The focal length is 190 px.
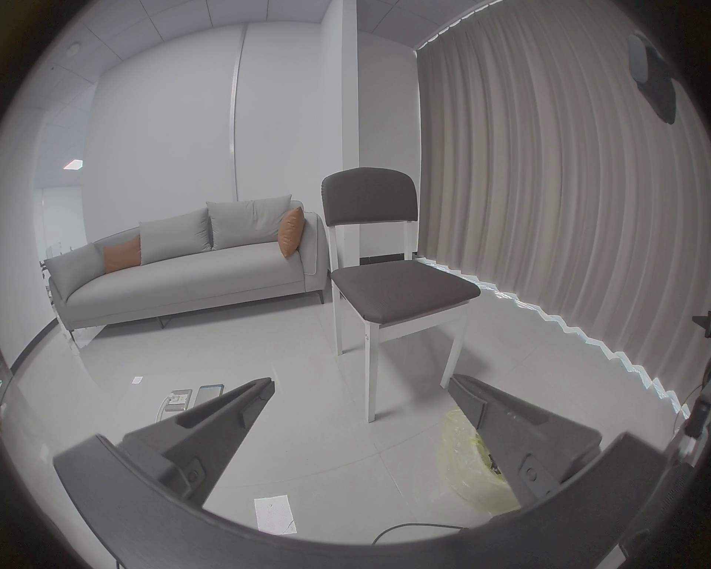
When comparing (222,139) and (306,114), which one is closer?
(222,139)

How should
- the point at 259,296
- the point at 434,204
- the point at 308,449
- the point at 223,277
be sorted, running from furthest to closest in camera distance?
the point at 434,204 → the point at 259,296 → the point at 223,277 → the point at 308,449

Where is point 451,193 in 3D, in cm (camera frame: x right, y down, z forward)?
(99.1, -96.1, 174.9)

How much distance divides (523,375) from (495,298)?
0.881 m

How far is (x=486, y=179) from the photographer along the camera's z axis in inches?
54.31

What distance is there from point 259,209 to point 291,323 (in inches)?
38.41

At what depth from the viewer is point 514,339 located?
0.896m

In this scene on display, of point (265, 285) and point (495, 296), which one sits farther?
point (495, 296)

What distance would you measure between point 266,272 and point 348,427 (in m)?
0.943

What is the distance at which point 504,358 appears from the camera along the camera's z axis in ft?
2.543

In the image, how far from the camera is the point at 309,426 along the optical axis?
55.5cm

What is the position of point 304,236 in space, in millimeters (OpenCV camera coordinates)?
(-324, -305, 1156)

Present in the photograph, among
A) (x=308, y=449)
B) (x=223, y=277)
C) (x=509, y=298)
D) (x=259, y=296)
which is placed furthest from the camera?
(x=509, y=298)

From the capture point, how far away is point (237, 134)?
1.296m

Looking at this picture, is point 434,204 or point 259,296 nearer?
point 259,296

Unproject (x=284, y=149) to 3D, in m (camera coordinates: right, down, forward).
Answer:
(-0.665, -1.278, 1.496)

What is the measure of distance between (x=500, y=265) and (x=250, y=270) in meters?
1.933

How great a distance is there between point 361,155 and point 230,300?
1.773 meters

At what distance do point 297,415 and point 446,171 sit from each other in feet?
7.605

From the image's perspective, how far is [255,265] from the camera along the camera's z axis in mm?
1076

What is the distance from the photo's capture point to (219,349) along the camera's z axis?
88.5 cm

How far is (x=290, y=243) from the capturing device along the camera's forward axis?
1077mm

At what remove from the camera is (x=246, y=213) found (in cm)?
135.6
